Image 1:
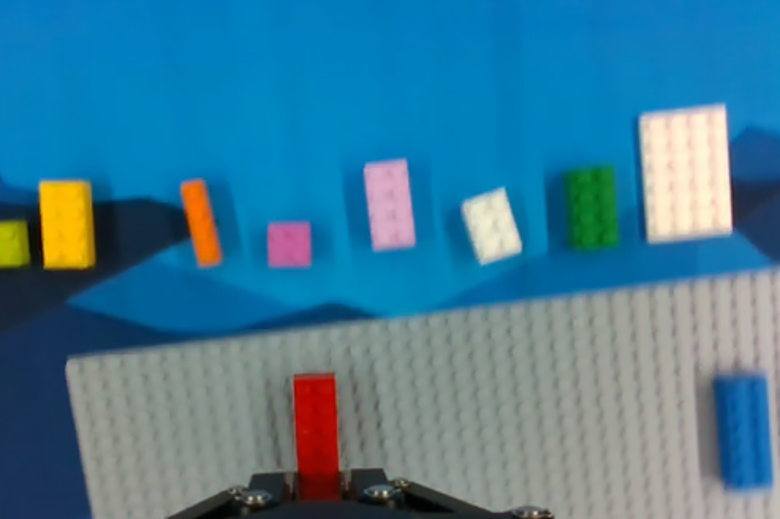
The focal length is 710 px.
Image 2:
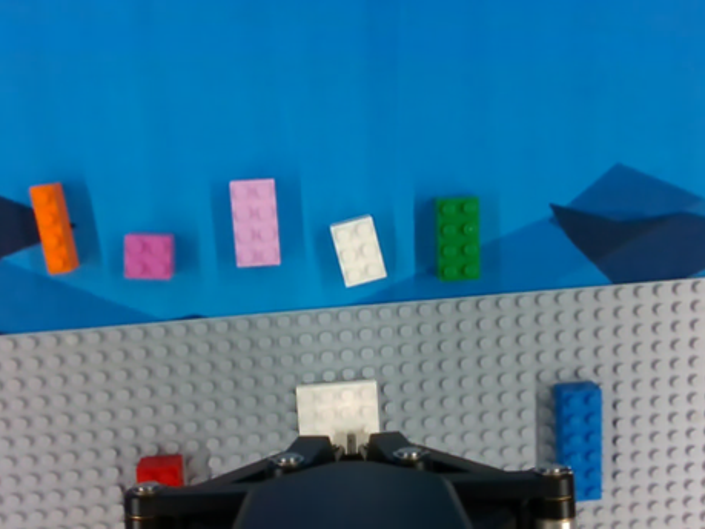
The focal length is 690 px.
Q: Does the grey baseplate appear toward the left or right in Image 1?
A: right
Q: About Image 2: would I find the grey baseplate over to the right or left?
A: left
